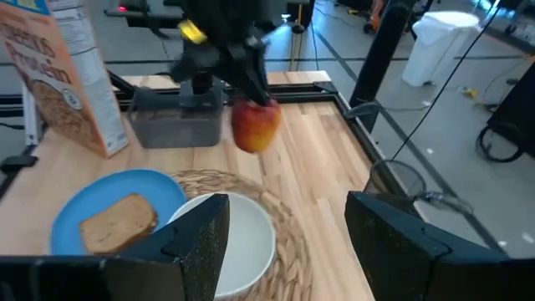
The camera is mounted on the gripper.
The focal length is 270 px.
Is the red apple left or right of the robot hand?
left
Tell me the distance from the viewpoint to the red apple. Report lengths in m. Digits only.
0.360
